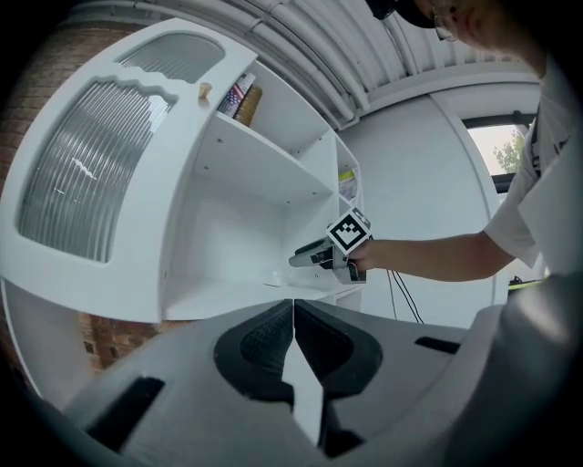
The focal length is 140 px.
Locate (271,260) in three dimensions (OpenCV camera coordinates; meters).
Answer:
(-0.077, 0.107, 0.522)

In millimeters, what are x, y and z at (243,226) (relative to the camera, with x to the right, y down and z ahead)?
(-164, -21, 453)

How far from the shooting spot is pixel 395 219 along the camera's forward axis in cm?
78.9

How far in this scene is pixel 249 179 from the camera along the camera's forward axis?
38.7cm

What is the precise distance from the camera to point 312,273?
0.44 m

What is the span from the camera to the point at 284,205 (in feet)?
1.88

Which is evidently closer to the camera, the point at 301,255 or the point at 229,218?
the point at 301,255

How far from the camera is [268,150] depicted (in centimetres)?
26.8

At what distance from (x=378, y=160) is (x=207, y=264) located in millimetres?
1292

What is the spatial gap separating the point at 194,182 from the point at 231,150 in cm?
17.8

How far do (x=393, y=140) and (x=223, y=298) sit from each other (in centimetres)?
143.5

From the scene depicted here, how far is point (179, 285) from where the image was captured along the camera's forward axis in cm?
22.9

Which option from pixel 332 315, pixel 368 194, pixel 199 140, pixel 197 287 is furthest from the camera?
pixel 368 194

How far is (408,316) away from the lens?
1.984ft

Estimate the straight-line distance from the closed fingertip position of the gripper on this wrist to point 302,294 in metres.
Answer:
0.22

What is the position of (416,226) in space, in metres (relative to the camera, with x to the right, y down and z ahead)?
(0.781, -0.039, 0.686)

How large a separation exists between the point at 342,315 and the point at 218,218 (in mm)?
422

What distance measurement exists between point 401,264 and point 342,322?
24.8 cm

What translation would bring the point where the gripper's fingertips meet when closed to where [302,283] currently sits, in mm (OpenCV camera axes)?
(30, 121, 348)

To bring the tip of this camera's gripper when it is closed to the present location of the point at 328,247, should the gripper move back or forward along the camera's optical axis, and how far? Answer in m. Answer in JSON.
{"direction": "forward", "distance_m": 0.185}

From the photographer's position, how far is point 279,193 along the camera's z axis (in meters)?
0.47

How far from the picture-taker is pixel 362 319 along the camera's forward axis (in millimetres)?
68

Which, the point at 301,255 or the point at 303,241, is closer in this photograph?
the point at 301,255

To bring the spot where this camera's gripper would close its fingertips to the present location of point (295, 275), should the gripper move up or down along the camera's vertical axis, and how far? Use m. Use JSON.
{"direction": "down", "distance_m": 0.104}

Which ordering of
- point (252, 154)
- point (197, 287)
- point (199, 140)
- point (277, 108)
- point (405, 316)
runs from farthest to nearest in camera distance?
1. point (405, 316)
2. point (277, 108)
3. point (252, 154)
4. point (197, 287)
5. point (199, 140)

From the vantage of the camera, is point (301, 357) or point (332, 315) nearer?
point (332, 315)

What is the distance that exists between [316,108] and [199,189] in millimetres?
1320
